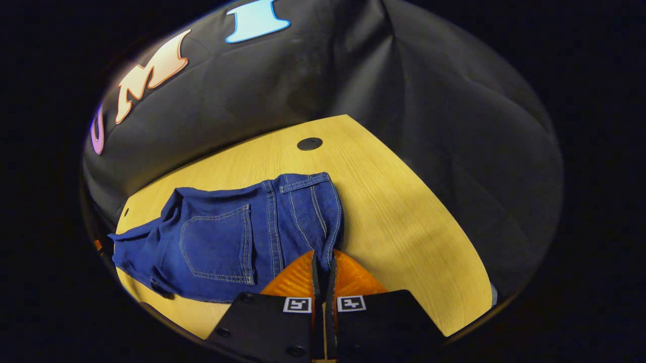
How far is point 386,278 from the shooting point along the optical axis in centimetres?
12.6

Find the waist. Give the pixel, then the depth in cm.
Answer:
(308,212), 17.7 cm

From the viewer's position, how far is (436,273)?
0.114m

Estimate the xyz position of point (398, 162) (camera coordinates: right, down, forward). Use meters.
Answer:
(0.128, -0.045, 0.252)

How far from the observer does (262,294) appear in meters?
0.064

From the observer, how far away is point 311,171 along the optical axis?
265mm

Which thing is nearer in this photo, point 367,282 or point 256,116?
point 367,282

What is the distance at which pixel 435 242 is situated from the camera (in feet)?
0.464

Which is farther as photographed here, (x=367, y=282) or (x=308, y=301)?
(x=367, y=282)

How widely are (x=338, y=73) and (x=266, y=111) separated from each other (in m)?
0.239

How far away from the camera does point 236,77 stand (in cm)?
25.6

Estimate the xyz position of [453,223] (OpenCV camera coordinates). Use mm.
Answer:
(167, 54, 152)

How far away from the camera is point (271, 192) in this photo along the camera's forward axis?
20.4cm

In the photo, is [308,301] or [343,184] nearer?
[308,301]

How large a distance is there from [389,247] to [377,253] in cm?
1.5

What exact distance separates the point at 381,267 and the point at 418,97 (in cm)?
55.8

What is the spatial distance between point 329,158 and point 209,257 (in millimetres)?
258

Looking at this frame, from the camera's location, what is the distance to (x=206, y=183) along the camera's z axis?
0.946ft
